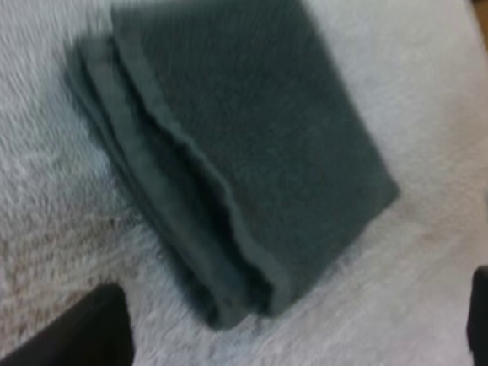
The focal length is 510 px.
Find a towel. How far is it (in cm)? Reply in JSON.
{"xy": [239, 144], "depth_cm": 25.9}
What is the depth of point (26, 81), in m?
0.201
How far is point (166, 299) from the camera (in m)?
0.220
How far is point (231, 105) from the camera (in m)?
0.260
